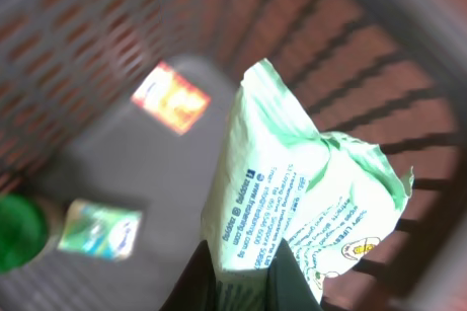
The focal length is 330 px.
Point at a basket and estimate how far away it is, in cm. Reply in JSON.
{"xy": [385, 69], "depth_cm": 24.1}
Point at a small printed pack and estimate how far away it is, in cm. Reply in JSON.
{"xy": [102, 232], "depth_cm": 36.3}
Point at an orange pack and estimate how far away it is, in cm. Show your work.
Pixel: (170, 98)
Edge pixels: (156, 119), (186, 79)
Size in the image = sqrt((186 - 156)^2 + (119 - 79)^2) = 50 px
True size: about 6.4 cm
Distance from the camera = focal length * true size / size in the image = 330 * 6.4 / 50 = 42.2 cm
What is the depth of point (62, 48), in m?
0.245
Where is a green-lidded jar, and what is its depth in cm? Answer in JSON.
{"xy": [0, 232], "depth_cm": 29.1}
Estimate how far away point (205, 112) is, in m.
0.428
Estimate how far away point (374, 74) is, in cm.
25.4
